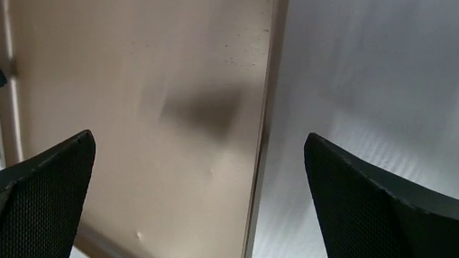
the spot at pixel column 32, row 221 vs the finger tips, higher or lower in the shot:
Lower
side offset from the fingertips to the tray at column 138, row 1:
Left by 3 cm
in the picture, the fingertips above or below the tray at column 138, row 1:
Below
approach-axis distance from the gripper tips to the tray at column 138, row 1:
7 cm
